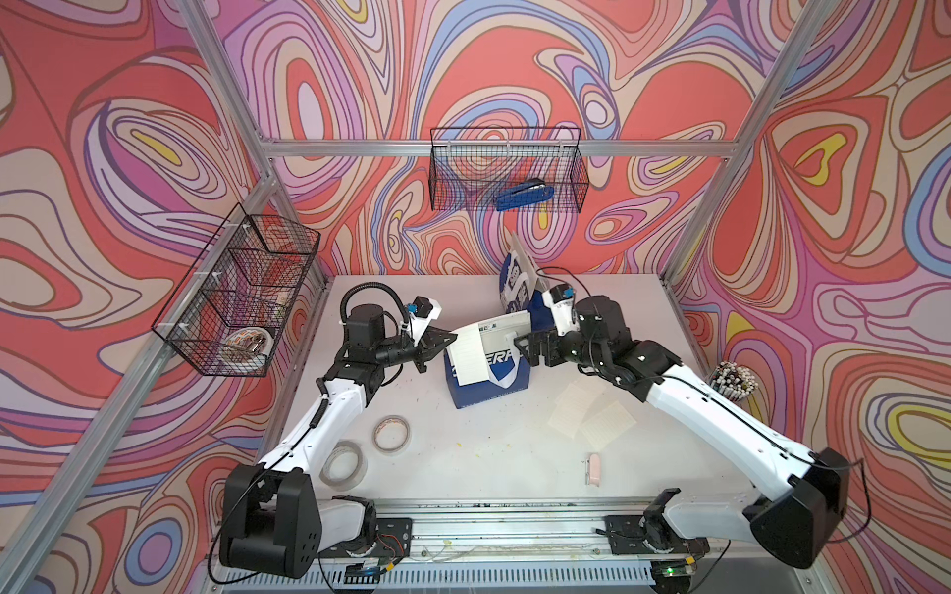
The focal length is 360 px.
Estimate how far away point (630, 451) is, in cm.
91.1
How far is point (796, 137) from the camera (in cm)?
76.7
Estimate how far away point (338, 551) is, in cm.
73.1
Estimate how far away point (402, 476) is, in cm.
85.4
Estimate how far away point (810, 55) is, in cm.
73.5
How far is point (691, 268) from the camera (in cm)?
114.0
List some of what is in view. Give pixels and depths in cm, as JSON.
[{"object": "pink white mini stapler", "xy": [594, 460], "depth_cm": 82.0}, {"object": "blue stapler in basket", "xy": [531, 192], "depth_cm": 91.0}, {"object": "clear tape roll", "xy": [326, 475], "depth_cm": 82.3}, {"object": "beige tape roll", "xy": [391, 434], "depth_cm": 89.0}]
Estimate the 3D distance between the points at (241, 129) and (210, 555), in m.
0.87
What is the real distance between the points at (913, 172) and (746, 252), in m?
0.35
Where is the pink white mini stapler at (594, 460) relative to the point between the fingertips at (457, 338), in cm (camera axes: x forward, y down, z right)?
5.1, 27.9, 30.6
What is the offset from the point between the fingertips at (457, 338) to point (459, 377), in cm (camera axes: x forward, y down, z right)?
4.1, 9.0, 0.1
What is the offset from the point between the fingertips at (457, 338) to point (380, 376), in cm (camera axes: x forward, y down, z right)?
-12.6, 5.9, -13.1
